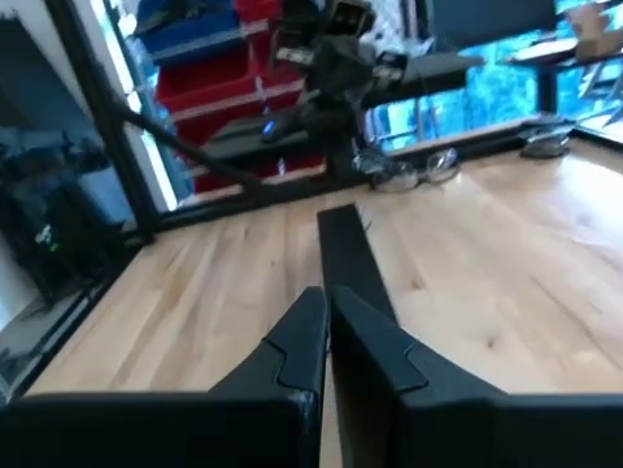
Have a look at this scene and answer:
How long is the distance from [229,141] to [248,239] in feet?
2.172

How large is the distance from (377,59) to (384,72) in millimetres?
22

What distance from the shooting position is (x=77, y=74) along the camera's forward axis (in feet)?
2.053

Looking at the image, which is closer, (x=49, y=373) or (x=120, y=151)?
(x=49, y=373)

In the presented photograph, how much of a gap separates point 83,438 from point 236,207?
2.341 feet

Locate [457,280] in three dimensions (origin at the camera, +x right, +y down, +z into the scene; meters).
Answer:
(0.138, 0.044, 0.409)

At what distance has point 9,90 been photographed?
7.479 ft

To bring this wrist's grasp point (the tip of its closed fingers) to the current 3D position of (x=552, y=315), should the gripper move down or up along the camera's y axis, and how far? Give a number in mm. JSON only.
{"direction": "down", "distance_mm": 44}

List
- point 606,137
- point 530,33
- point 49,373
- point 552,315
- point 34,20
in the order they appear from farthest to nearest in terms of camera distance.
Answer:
point 530,33
point 34,20
point 606,137
point 49,373
point 552,315

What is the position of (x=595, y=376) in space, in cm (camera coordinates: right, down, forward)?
(18.2, 9.1, 27.8)

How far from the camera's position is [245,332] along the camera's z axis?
41.0 cm

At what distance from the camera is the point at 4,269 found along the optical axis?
260.3 cm

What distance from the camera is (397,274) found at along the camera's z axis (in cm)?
44.1

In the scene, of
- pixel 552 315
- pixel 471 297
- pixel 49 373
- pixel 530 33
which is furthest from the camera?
pixel 530 33

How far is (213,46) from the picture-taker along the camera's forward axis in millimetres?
1941

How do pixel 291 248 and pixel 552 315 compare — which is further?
pixel 291 248

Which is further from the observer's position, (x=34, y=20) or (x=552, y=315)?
(x=34, y=20)

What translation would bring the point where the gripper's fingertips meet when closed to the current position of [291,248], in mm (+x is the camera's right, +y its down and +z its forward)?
(-32, 1, 448)

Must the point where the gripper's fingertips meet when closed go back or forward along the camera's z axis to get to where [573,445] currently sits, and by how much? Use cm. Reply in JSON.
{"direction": "back", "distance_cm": 7.4}

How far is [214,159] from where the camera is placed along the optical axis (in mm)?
703

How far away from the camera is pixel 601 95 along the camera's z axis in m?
2.904

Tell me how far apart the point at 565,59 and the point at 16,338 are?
10.614 feet

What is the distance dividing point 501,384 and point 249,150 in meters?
0.865

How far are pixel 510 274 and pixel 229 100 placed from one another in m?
1.864

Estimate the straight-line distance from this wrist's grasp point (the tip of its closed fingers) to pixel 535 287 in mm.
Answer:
323

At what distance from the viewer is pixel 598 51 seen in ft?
6.390

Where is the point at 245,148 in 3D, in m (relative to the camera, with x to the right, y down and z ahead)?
(-0.166, -0.214, 1.059)
